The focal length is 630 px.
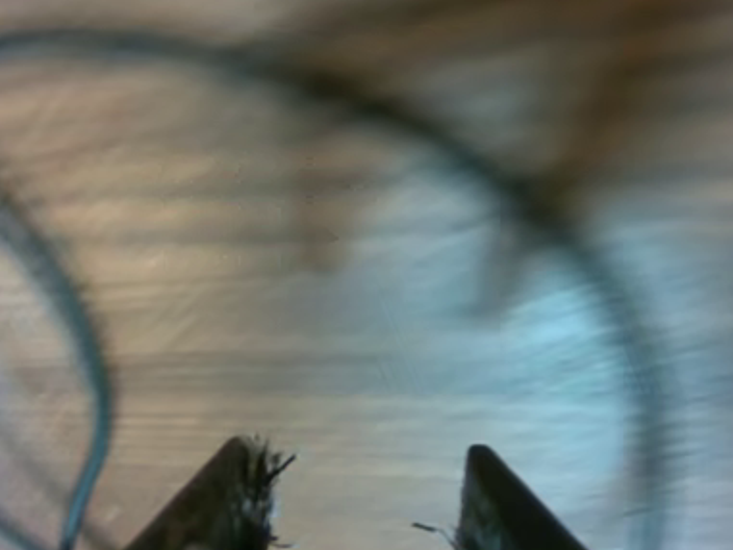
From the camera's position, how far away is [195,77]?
0.300 ft

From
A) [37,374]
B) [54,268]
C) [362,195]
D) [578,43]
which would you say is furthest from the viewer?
[37,374]

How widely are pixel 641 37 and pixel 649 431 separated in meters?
0.073

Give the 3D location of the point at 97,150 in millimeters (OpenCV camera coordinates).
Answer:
(-45, -21, 104)

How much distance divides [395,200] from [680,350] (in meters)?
0.053

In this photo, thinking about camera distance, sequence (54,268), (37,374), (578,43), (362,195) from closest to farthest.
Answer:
(578,43)
(362,195)
(54,268)
(37,374)

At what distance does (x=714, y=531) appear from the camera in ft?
0.423

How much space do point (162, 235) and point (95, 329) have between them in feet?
0.114

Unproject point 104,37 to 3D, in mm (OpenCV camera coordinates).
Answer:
(-39, -35, 91)

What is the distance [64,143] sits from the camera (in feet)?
0.343

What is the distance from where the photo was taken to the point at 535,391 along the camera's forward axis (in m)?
0.116

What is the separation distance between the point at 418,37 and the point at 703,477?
0.099 meters

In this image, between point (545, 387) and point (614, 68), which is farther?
point (545, 387)

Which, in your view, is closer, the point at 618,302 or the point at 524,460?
the point at 618,302

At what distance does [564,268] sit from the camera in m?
0.098

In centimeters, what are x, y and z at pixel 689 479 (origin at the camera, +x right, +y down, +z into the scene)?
(6.2, 3.9, 12.1)

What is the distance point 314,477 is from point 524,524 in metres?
0.088

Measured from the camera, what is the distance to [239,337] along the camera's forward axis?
12.5 cm

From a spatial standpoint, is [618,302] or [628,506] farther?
[628,506]

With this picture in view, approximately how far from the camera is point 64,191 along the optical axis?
0.111 metres

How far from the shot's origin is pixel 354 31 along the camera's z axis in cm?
8.2

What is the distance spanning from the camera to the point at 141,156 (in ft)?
0.337

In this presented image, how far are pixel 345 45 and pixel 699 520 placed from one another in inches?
4.58
